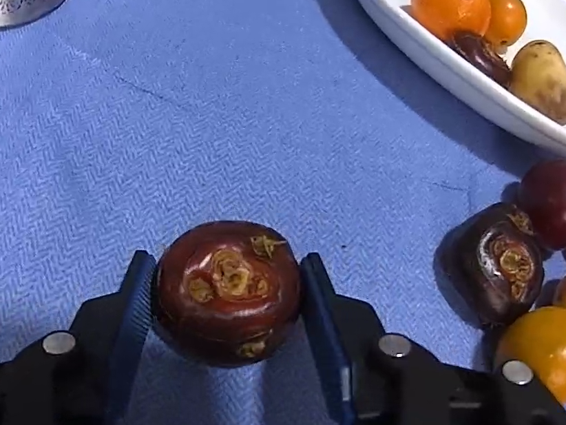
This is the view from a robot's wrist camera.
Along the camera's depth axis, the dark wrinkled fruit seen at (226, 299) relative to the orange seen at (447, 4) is closer.
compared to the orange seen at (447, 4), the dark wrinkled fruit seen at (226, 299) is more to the left in this shot.
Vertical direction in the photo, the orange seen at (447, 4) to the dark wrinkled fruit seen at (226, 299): down.
